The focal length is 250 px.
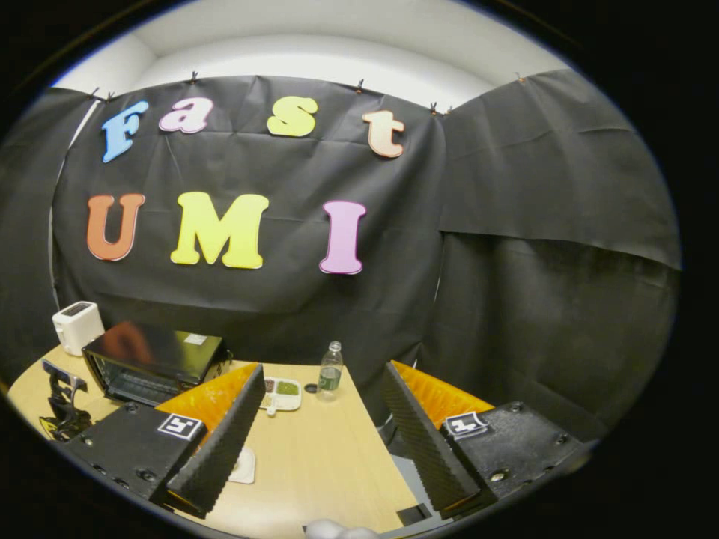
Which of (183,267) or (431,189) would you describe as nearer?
(183,267)

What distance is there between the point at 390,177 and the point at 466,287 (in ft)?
1.923

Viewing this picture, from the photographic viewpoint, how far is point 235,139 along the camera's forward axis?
0.727m

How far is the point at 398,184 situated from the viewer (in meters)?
0.947

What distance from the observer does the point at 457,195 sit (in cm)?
95.3

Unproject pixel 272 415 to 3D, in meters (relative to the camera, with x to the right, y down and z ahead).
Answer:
(-0.208, 0.429, 0.486)

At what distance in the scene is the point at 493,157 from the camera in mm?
742

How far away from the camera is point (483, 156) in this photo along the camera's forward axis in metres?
0.792

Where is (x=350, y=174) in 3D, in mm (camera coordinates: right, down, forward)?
(-23, -434, 910)

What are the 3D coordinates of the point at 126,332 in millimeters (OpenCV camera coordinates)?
(-659, 210, 424)

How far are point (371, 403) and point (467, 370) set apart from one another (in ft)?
1.778

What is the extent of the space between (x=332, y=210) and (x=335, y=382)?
0.674m

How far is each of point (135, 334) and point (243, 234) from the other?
21.46 inches

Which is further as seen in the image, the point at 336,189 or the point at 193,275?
the point at 336,189

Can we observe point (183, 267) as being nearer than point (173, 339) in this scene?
No

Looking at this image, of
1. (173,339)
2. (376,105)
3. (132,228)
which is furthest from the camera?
(376,105)

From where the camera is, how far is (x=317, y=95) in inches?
32.52

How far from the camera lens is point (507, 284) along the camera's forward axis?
0.686m

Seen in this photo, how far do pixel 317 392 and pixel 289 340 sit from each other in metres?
0.310

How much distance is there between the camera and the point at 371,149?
36.50 inches

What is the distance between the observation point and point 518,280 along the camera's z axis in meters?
0.644

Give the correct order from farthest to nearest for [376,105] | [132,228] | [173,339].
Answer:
1. [376,105]
2. [132,228]
3. [173,339]

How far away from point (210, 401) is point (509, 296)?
813 millimetres
